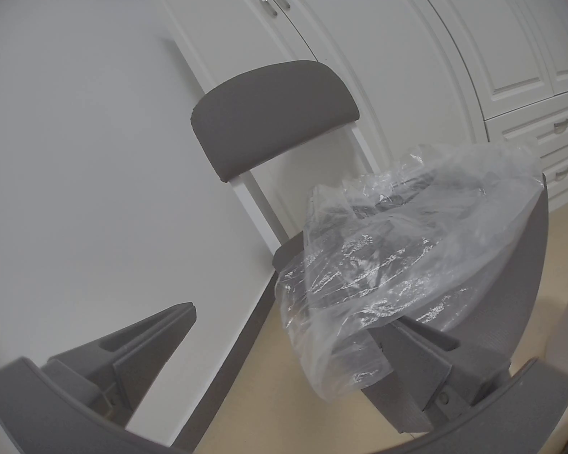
Q1. Which is further off, point (x=278, y=109) or point (x=265, y=203)?
A1. point (x=265, y=203)

Q2. i need the depth for point (x=130, y=299)
Give it in centimeters. Say it as you would aloud.
A2. forty-two centimetres

Q3. From point (x=130, y=299), how far is point (x=265, y=203) (centimeters)? Say it as you would aloud.
A3. fifty-six centimetres

Q4. what depth is point (x=178, y=375) at
Give it in centimeters. Say it as you would aloud.
A4. forty-five centimetres

Q5. Work out whether point (x=315, y=57) or point (x=223, y=97) is the more distant one.
A5. point (x=315, y=57)

Q6. How far back from the lens is point (x=318, y=145) (centimeters)? Say it as you would aloud.
A6. fifty-six centimetres

Q7. Point (x=223, y=97) is how far from point (x=178, y=375) (centimeters)? Say it as you would aloud.
A7. seventy-seven centimetres

Q8. Can you measure point (x=278, y=109) to point (x=315, y=57) (centimeters)? Say it as you would aloud.
A8. twenty-seven centimetres

